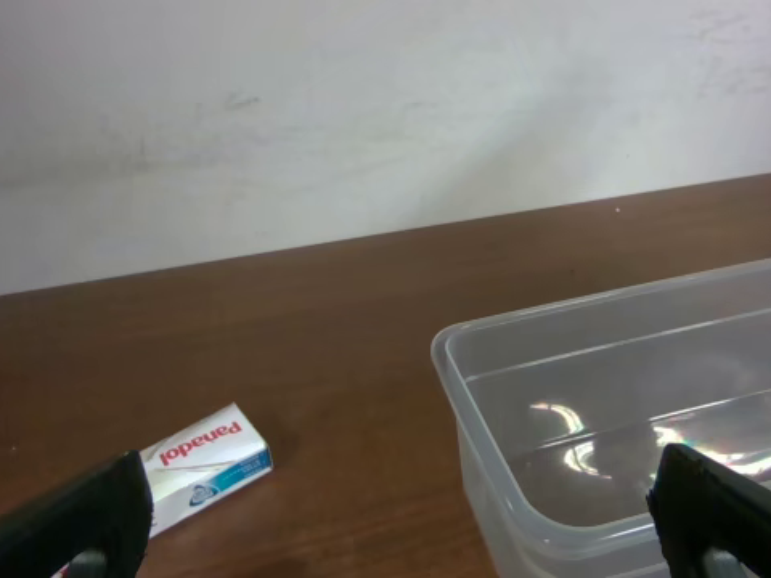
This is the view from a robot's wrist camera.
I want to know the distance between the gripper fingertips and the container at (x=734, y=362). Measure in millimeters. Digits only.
306
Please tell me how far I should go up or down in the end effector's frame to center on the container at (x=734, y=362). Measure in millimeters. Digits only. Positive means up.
-110
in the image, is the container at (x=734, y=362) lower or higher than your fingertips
higher
